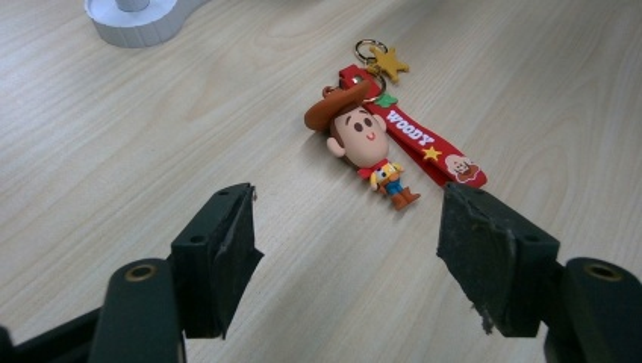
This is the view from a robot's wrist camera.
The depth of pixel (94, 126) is 18.3 cm.
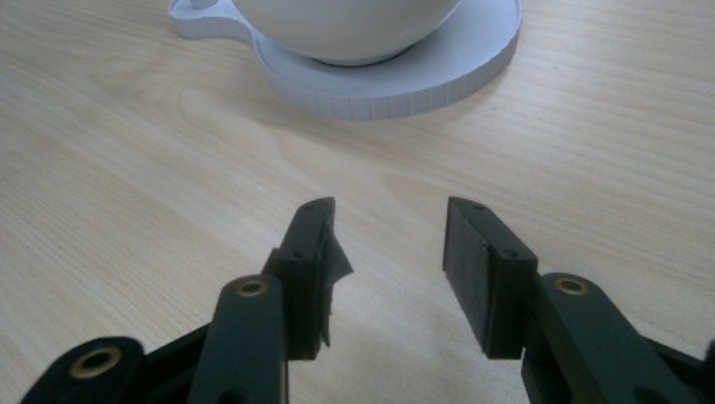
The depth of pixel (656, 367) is 5.1 cm.
